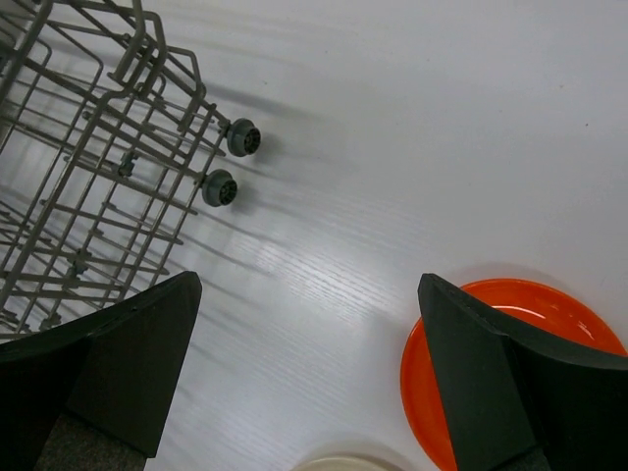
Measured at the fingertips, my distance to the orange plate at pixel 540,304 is 21 cm.
